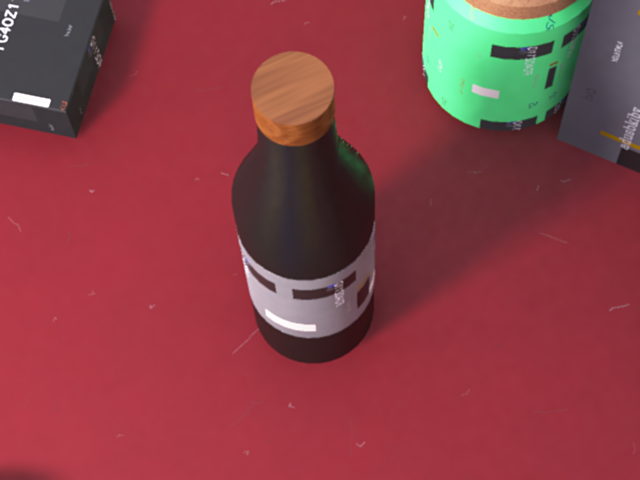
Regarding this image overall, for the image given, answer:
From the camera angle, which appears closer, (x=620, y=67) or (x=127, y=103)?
(x=620, y=67)

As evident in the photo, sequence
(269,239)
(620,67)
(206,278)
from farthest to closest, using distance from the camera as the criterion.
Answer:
(206,278) → (620,67) → (269,239)

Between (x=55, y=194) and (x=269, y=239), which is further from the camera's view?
(x=55, y=194)

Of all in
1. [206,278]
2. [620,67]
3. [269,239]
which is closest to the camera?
[269,239]

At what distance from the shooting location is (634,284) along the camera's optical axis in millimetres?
758

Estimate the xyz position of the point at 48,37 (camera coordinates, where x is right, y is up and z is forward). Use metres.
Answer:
(-0.141, 0.105, 0.786)

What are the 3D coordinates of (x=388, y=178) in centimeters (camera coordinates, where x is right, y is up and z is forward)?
(3.5, 3.2, 78.4)

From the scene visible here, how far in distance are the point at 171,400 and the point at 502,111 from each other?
0.22m

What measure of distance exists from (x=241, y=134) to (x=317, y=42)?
0.07 meters

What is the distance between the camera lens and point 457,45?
725 mm

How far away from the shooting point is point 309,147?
1.836 feet

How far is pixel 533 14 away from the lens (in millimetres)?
685

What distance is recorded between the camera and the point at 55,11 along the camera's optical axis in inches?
31.19

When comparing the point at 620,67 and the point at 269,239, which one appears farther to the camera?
the point at 620,67

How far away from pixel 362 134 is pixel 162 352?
156 mm

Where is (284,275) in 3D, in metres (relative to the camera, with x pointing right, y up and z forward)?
(-0.015, -0.015, 0.639)

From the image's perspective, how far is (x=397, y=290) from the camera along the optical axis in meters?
0.76

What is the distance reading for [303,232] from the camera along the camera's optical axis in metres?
0.61

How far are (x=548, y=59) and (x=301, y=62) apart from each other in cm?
21.0

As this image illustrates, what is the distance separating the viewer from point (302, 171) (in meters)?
0.57

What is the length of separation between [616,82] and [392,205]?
0.439ft

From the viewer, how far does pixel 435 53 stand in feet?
2.48

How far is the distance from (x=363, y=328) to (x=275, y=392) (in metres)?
0.05
